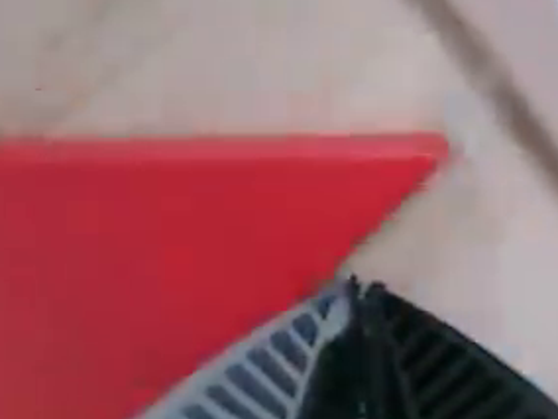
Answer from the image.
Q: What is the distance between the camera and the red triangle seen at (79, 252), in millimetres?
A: 114 mm from the camera.
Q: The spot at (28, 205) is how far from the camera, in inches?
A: About 4.4 in.
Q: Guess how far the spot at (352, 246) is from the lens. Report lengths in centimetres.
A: I'd estimate 11.0 cm.
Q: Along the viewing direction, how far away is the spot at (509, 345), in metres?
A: 0.115 m or so.
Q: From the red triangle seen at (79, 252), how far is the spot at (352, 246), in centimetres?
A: 3.3 cm
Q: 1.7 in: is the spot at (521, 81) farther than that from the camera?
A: yes
